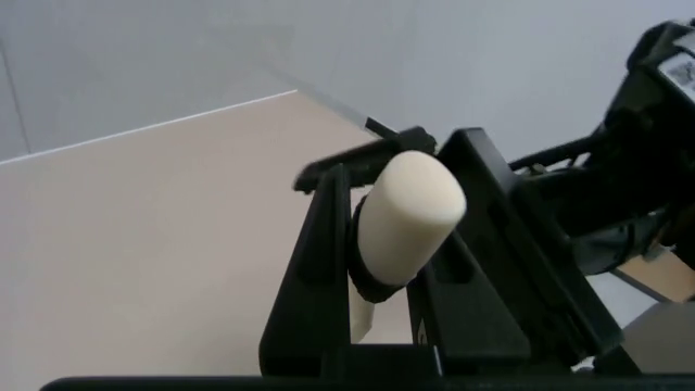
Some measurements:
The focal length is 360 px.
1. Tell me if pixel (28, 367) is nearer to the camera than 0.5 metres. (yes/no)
yes
